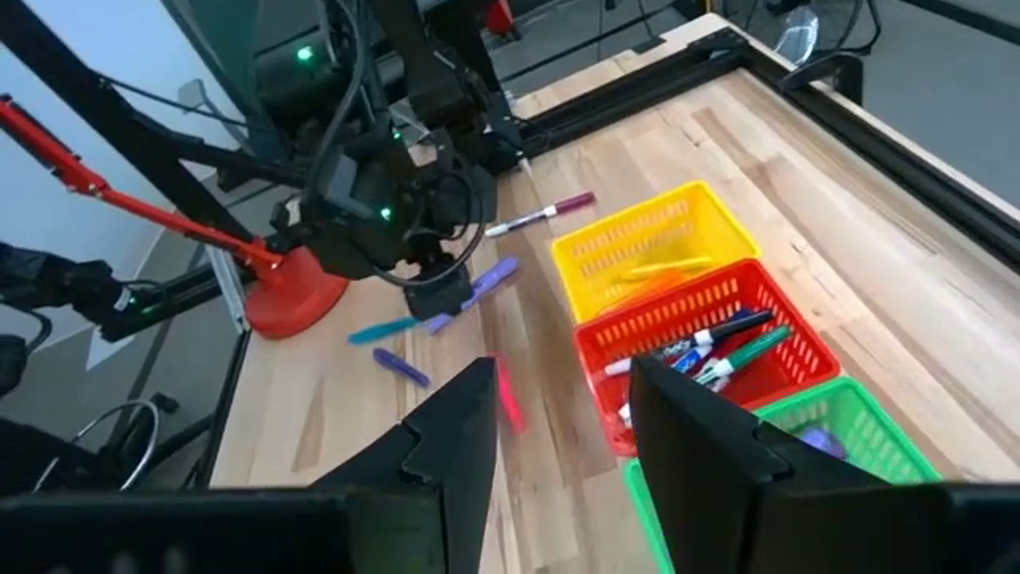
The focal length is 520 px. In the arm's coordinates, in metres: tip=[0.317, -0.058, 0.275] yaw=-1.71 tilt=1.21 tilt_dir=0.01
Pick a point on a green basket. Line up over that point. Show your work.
Green basket: at (837, 407)
Going straight down, the gripper lands: below the image
Error right in the image ≈ 0.105 m
Error up in the image ≈ 0.115 m
Image right, in the arm's axes = (cos(yaw), sin(yaw)) = (cos(-1.71), sin(-1.71)) = (-0.139, -0.990)
Image up, in the arm's axes = (-sin(yaw), cos(yaw)) = (0.990, -0.139)
Move = error right × image right + error up × image up = 0.105 × (-0.139, -0.990) + 0.115 × (0.990, -0.139) = (0.099, -0.120) m
New position = tip + move = (0.317, -0.058) + (0.099, -0.120) = (0.416, -0.178) m
Distance to move = √(0.099² + (-0.120)²) = 0.156 m
Lined up already (within 0.02 m)? 0.156 ≥ 0.02, so no
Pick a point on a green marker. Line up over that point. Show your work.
Green marker: at (776, 335)
Going straight down, the gripper lands: below the image
Error right in the image ≈ 0.089 m
Error up in the image ≈ 0.170 m
Image right, in the arm's axes = (cos(yaw), sin(yaw)) = (cos(-1.71), sin(-1.71)) = (-0.139, -0.990)
Image up, in the arm's axes = (-sin(yaw), cos(yaw)) = (0.990, -0.139)
Move = error right × image right + error up × image up = 0.089 × (-0.139, -0.990) + 0.170 × (0.990, -0.139) = (0.156, -0.112) m
New position = tip + move = (0.317, -0.058) + (0.156, -0.112) = (0.473, -0.170) m
Distance to move = √(0.156² + (-0.112)²) = 0.192 m
Lined up already (within 0.02 m)? 0.192 ≥ 0.02, so no
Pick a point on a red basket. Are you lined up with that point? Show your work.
Red basket: at (695, 305)
Going straight down, the gripper lands: below the image
Error right in the image ≈ 0.045 m
Error up in the image ≈ 0.221 m
Image right, in the arm's axes = (cos(yaw), sin(yaw)) = (cos(-1.71), sin(-1.71)) = (-0.139, -0.990)
Image up, in the arm's axes = (-sin(yaw), cos(yaw)) = (0.990, -0.139)
Move = error right × image right + error up × image up = 0.045 × (-0.139, -0.990) + 0.221 × (0.990, -0.139) = (0.213, -0.075) m
New position = tip + move = (0.317, -0.058) + (0.213, -0.075) = (0.530, -0.133) m
Distance to move = √(0.213² + (-0.075)²) = 0.226 m
Lined up (within 0.02 m)? 0.226 ≥ 0.02, so no
